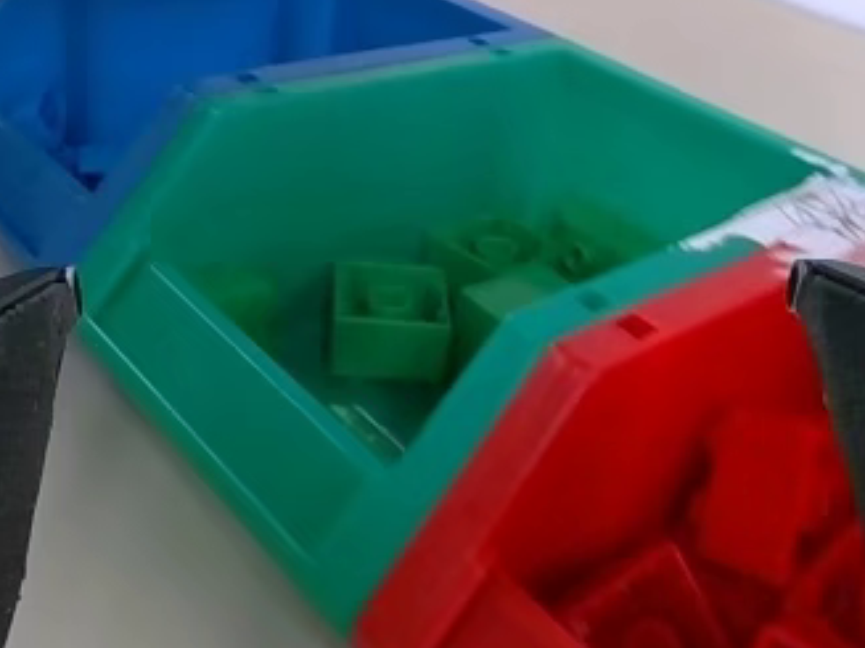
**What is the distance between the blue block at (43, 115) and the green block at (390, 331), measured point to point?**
Close to 15.2cm.

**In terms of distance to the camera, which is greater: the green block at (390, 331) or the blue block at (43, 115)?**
The more distant is the blue block.

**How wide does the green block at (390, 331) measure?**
Best guess: 3.2cm.

